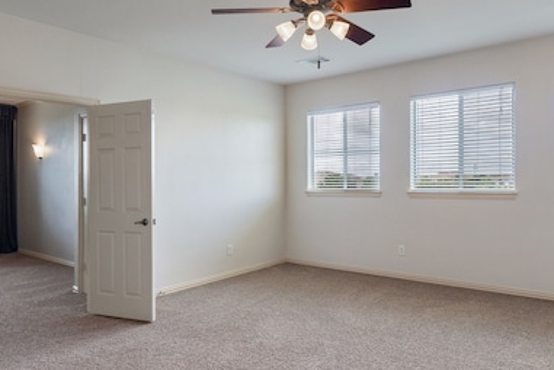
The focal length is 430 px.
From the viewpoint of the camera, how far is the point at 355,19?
391 centimetres

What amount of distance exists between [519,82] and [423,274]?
2.53 m

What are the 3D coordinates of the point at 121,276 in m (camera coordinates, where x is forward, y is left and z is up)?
(4.33, 1.48, -0.87)

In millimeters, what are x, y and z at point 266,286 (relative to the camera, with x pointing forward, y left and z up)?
(5351, 104, -1231)

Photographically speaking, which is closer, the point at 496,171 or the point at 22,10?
the point at 22,10

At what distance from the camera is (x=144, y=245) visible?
4218 millimetres

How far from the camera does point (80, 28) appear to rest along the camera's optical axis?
14.3 ft

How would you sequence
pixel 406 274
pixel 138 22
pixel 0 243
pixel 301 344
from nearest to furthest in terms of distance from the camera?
1. pixel 301 344
2. pixel 138 22
3. pixel 406 274
4. pixel 0 243

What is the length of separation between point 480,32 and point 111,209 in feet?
13.5

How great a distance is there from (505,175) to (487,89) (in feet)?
3.32

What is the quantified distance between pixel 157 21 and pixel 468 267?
4.28 meters

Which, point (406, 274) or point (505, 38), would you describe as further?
point (406, 274)

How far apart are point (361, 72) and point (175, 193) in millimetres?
2933

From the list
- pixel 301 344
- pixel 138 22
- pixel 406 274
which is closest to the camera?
pixel 301 344

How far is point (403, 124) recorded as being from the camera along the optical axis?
18.0ft

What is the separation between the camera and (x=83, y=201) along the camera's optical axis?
523 cm

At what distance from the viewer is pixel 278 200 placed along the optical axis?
6.67 meters

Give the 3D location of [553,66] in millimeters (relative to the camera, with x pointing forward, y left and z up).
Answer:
(4294, -2914, 1248)

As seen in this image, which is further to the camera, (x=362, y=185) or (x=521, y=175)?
(x=362, y=185)

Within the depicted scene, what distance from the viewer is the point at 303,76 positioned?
6107 mm

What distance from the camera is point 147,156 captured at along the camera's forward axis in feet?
13.8

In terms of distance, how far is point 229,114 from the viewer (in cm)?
593

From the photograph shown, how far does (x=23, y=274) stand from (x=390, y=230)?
5.09m
